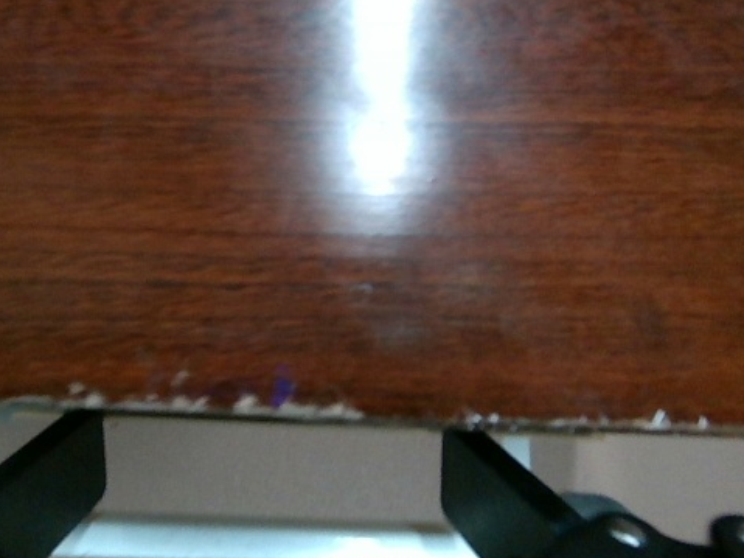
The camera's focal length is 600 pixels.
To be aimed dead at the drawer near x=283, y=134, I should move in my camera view up.
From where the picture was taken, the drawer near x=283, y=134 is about 11.1 cm away.
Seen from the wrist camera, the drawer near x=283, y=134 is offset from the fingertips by 0.4 cm right.
